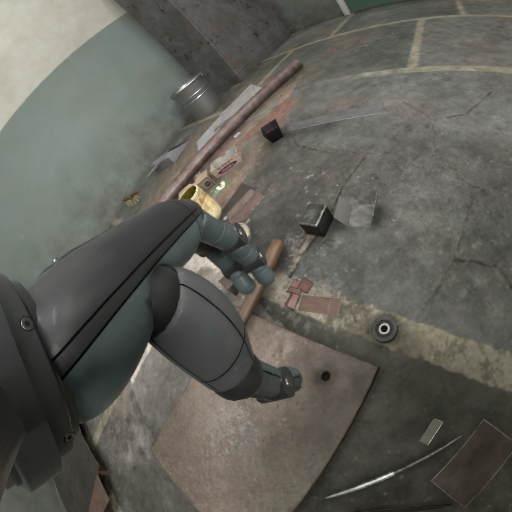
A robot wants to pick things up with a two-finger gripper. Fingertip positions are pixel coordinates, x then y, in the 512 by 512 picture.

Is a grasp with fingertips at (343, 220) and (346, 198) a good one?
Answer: No

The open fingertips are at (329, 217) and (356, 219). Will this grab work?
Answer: No

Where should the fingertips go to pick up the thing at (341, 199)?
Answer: [[342, 227], [347, 199]]

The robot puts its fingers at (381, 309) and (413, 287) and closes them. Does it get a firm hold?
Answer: No

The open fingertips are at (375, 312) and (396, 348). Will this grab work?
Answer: Yes

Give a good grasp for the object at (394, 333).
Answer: [[368, 341], [402, 319]]

